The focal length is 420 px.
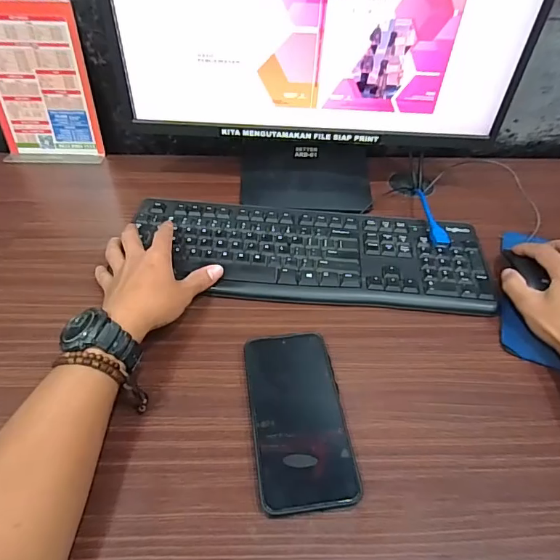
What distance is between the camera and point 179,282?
16.64 inches

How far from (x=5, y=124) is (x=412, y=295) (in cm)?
65.5

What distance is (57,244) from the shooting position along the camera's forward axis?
0.554 m

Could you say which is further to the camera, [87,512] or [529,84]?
[529,84]

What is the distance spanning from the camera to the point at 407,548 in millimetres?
312

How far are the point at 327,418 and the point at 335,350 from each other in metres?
0.088

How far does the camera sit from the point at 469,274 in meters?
0.489

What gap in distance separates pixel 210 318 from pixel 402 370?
203 millimetres

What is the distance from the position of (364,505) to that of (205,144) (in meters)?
0.587

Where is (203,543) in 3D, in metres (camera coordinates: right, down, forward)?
(-0.057, 0.194, 0.308)

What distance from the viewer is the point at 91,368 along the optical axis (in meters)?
0.322

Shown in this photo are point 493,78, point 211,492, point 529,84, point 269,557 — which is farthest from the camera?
point 529,84

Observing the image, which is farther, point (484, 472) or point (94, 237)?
point (94, 237)

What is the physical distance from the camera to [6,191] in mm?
611

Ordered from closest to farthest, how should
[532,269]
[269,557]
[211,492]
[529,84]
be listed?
[269,557]
[211,492]
[532,269]
[529,84]

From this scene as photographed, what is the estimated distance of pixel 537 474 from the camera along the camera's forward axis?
1.169 ft

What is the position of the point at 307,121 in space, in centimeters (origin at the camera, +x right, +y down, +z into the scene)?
(3.7, -21.1, 56.8)

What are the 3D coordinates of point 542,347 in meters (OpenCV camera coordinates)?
(0.266, 0.069, 0.434)

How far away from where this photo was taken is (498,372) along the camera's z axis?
421mm

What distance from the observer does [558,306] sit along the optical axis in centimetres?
41.7

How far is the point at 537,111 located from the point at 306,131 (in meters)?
0.405

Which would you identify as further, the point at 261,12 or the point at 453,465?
the point at 261,12

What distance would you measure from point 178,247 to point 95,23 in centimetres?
35.3
